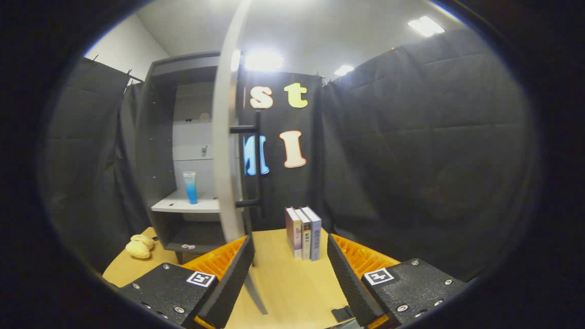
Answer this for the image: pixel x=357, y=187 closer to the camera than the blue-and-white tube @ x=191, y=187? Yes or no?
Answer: no
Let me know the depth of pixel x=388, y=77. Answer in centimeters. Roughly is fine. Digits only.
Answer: 70
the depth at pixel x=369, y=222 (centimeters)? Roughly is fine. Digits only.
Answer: 91
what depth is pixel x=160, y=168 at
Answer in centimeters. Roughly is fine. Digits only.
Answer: 54
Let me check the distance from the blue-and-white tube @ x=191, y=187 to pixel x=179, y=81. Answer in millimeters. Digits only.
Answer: 572
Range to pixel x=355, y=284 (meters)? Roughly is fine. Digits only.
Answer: 0.06
